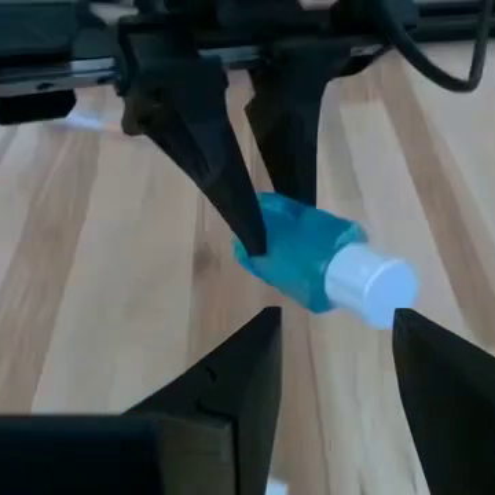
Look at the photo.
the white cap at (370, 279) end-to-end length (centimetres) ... 2.9
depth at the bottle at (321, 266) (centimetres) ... 15.1
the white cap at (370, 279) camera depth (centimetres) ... 13.5
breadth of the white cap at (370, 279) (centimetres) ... 2.0
